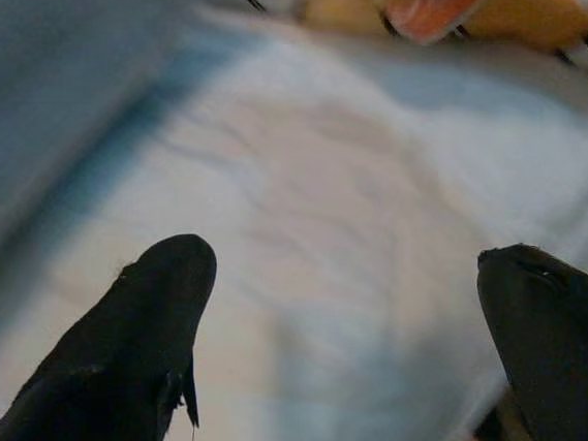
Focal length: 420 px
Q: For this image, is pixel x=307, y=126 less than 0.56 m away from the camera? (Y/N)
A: Y
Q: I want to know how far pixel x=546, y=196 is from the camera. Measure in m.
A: Pixel x=546, y=196 sits 0.273 m from the camera.
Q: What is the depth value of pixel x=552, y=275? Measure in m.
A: Seen from the camera, pixel x=552, y=275 lies at a depth of 0.078 m.
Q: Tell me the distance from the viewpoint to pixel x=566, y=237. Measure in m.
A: The image puts pixel x=566, y=237 at a depth of 0.276 m.
